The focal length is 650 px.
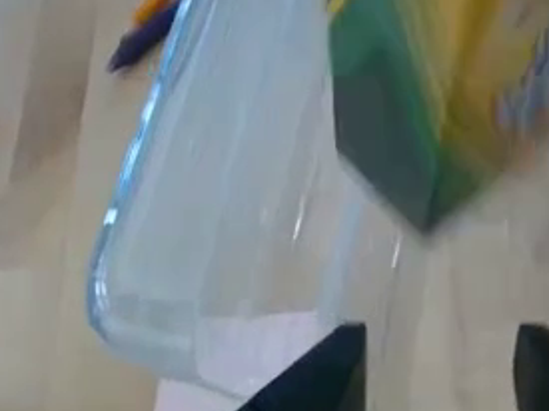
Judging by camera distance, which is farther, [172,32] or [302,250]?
[172,32]

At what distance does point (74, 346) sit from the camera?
312mm

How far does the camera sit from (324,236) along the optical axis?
271 mm

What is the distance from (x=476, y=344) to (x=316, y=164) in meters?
0.110

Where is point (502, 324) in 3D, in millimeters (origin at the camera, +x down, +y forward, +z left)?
(42, 219, -81)

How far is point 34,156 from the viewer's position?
0.388 metres

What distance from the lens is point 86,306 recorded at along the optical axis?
1.032ft

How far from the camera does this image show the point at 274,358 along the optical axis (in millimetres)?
255

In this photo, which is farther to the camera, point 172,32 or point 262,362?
point 172,32

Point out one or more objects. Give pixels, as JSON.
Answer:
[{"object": "box", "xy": [506, 22]}]

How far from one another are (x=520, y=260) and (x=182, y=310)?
145mm

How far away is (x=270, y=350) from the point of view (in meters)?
0.258

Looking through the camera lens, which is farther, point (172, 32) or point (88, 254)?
point (172, 32)

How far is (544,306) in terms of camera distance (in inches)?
8.43

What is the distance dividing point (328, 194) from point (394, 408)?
96 millimetres

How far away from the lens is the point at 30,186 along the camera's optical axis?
1.239 feet

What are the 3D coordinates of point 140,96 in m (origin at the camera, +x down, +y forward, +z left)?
(-0.058, 0.367, 0.069)

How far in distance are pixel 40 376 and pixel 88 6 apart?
0.229m
